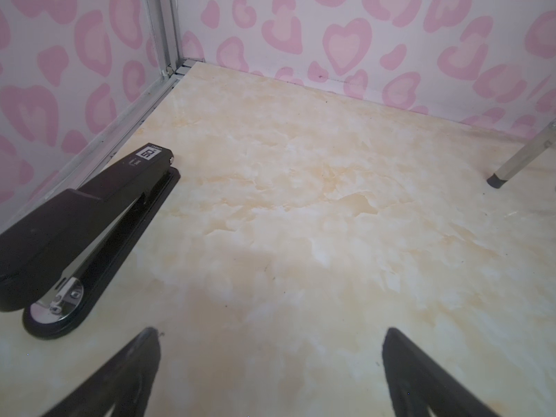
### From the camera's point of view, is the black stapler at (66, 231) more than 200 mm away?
Nope.

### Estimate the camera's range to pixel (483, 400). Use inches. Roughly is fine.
Pixel (483, 400) has a depth from the camera of 7 in.

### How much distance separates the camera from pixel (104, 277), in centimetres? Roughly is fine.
Pixel (104, 277) appears at a camera distance of 16 cm.

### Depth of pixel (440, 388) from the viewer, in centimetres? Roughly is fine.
The estimated depth of pixel (440, 388) from the camera is 6 cm.

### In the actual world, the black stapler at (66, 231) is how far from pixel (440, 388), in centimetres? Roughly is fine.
Going straight from the black stapler at (66, 231) to pixel (440, 388) covers 18 cm.

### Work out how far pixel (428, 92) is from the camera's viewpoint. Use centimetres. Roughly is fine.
Relative to the camera, pixel (428, 92) sits at a depth of 41 cm.

